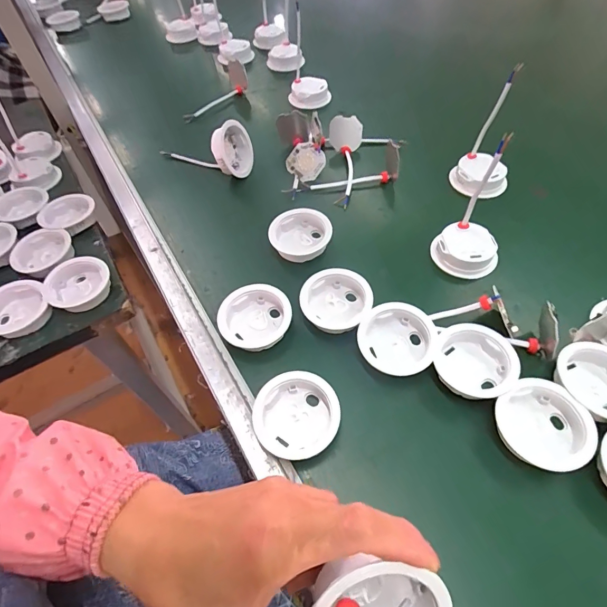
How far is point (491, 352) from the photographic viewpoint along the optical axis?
365 mm

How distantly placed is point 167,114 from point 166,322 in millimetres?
629

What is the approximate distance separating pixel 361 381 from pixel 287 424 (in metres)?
0.08

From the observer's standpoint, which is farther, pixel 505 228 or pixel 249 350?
pixel 505 228

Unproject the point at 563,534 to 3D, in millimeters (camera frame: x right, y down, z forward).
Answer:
(195, 173, 286)

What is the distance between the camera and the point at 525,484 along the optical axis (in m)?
0.31

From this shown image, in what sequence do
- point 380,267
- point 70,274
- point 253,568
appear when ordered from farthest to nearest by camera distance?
point 380,267
point 70,274
point 253,568

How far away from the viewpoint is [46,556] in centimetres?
21.2

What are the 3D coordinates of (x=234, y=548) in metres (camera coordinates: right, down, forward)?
(-0.032, 0.115, 0.180)

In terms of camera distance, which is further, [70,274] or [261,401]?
[70,274]

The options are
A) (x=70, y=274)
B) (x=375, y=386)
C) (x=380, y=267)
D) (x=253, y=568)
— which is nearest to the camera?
(x=253, y=568)

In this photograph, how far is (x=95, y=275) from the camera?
47.9cm

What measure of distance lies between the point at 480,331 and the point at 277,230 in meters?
0.25

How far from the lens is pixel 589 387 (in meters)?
0.34

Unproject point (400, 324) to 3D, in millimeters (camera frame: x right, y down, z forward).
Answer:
(97, 21, 383)

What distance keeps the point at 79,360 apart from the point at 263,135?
90.4 cm

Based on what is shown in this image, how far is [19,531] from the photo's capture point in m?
0.21

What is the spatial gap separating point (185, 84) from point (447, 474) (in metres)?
1.06

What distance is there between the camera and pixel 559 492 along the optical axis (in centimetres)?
29.9

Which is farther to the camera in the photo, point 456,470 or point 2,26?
point 2,26

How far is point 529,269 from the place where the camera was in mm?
530

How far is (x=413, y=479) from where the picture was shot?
12.62 inches

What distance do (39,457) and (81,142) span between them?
0.62 meters
